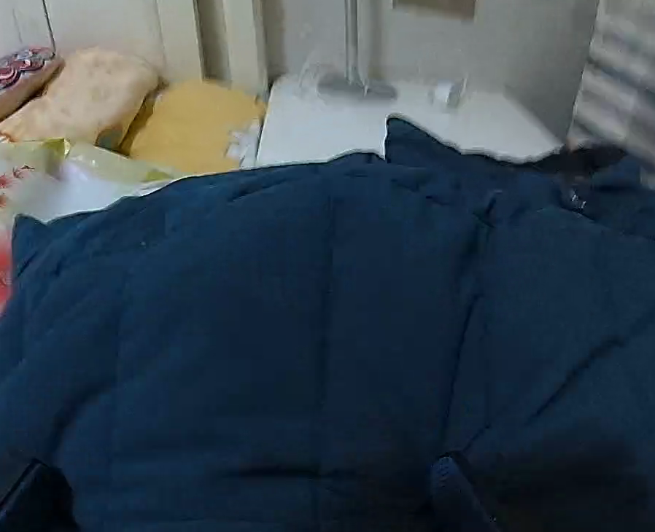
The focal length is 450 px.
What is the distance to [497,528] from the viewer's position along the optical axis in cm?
7.5

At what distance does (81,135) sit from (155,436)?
0.628 metres

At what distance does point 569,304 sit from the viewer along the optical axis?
129 mm

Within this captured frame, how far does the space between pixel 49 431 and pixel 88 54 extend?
89.6 cm

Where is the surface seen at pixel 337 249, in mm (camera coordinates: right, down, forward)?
(3, -5, 137)

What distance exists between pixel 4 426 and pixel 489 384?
0.134 m

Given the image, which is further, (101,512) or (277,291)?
(277,291)

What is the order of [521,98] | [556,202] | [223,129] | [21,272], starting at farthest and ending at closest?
[521,98] → [223,129] → [556,202] → [21,272]

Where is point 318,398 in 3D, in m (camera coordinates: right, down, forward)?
(-0.002, 0.032, 0.108)

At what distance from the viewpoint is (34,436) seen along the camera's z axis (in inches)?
3.58

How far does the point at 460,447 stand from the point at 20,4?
1.095m

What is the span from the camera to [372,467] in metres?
0.100

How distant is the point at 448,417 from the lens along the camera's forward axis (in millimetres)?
113

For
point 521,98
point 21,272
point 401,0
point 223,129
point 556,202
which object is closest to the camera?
point 21,272

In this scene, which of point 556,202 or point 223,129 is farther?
point 223,129

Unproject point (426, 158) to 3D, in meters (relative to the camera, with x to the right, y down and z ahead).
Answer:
(0.059, -0.064, 0.257)

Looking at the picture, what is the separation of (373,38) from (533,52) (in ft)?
1.208

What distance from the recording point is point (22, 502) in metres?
0.072

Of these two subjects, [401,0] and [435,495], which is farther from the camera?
[401,0]

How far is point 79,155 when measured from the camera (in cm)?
27.7

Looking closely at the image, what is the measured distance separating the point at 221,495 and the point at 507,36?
104.6 cm

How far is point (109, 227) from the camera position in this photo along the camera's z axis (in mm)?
139

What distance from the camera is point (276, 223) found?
0.446ft
